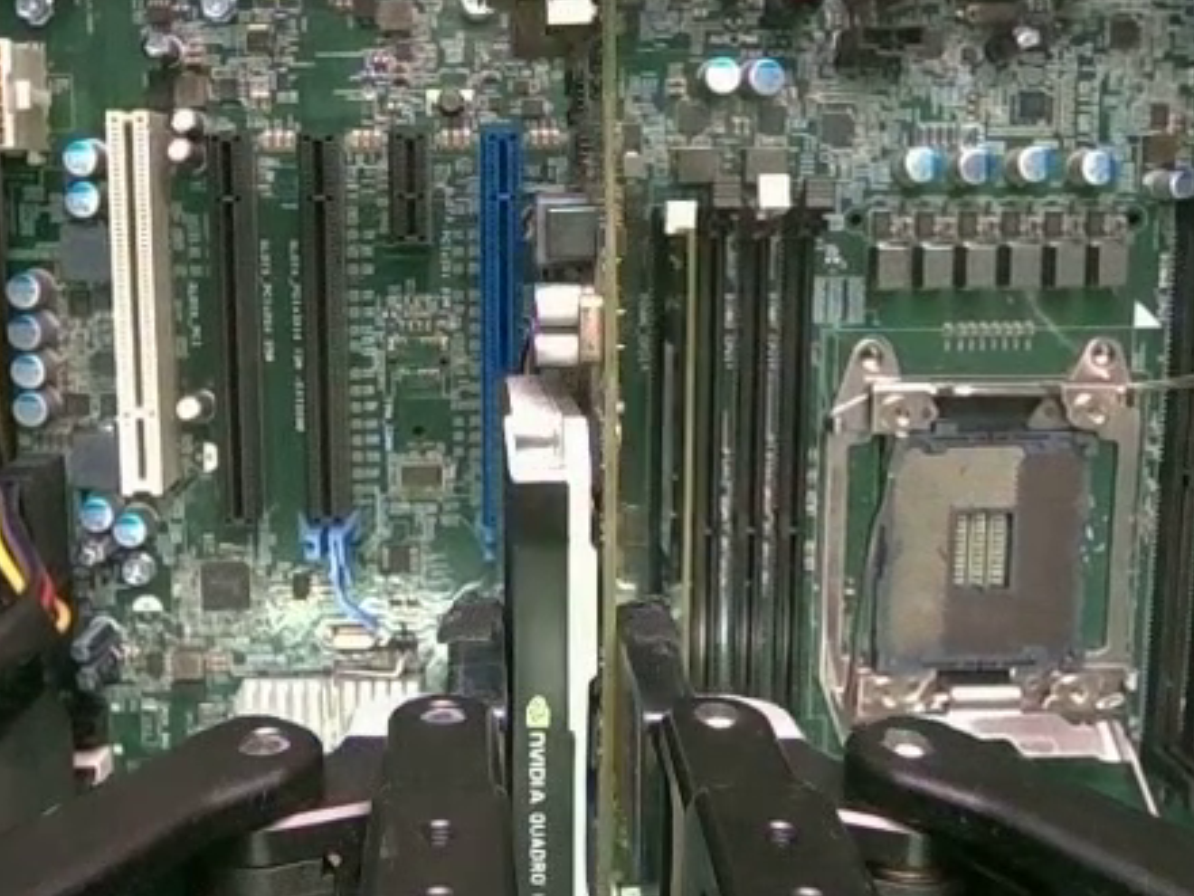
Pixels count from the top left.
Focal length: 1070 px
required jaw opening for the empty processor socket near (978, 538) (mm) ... 49
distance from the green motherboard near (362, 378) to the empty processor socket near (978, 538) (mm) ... 154
